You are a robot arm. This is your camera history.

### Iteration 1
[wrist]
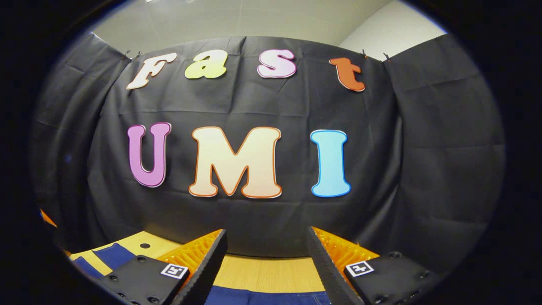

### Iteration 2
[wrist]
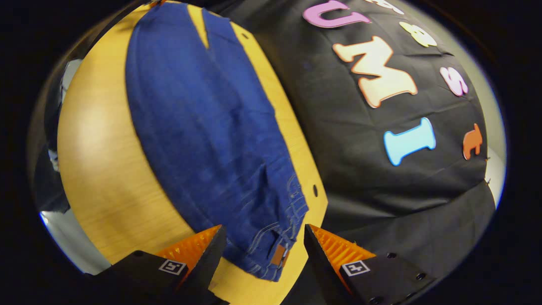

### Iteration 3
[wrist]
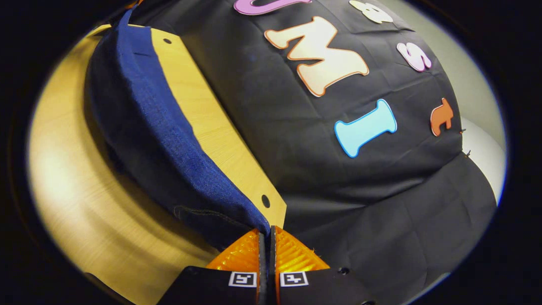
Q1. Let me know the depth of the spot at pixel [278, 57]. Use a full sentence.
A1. Seen from the camera, the spot at pixel [278, 57] lies at a depth of 48.2 centimetres.

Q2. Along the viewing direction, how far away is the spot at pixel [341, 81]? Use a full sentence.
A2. The camera is separated from the spot at pixel [341, 81] by 49.4 centimetres.

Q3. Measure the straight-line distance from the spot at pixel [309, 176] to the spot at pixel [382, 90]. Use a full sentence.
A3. The distance of the spot at pixel [309, 176] from the spot at pixel [382, 90] is about 53.7 centimetres.

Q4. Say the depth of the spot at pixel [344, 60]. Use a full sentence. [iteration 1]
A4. The spot at pixel [344, 60] has a depth from the camera of 75.7 centimetres.

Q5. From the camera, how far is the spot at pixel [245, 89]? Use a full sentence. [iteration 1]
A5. The range from the camera to the spot at pixel [245, 89] is 63.8 centimetres.

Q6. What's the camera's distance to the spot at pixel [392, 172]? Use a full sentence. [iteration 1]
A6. The distance from the camera to the spot at pixel [392, 172] comes out to 66.4 centimetres.

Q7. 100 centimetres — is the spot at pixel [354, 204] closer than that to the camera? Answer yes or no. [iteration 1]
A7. yes

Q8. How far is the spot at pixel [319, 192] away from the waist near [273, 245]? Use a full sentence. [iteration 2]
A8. As the crow flies, the spot at pixel [319, 192] to the waist near [273, 245] is 51.1 centimetres.

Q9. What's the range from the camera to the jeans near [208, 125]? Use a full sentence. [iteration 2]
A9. The jeans near [208, 125] sit 21.0 centimetres from the camera.

